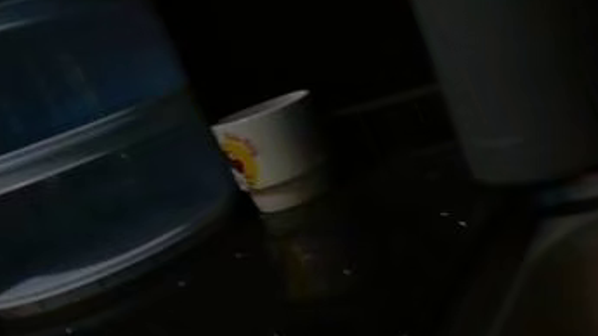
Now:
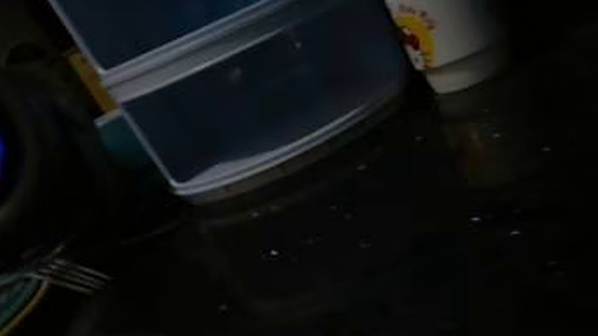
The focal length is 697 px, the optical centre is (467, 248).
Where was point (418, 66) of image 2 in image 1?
[243, 187]
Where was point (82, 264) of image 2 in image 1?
out of view
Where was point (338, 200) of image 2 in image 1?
[156, 316]
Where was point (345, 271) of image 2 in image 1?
out of view
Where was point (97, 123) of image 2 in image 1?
out of view
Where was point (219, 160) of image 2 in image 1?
[34, 274]
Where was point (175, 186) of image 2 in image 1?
out of view
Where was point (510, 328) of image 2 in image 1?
out of view
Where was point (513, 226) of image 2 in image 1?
out of view
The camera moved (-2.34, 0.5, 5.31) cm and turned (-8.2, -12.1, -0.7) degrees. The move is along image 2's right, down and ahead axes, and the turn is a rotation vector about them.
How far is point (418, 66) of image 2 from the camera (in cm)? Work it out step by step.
In image 1: (243, 187)
Lens distortion: small
Without the rotation = (243, 187) rotated by (8.2, 12.1, 0.7) degrees = (396, 87)
Shift in x = 396 - 418 = -22 px
Pixels from centre = 396 - 467 = -71 px
Depth = (focal length * move right - pixels from centre * move ahead) / shift = (697 * (-2.34) - (-71) * 5.31) / (-22) = (-1630.98 - (-377.01)) / (-22) = -1253.97 / (-22) = 57.0 cm
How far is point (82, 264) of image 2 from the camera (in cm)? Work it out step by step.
In image 1: out of view, so can't triangulate
Estimated depth: about 50.6 cm
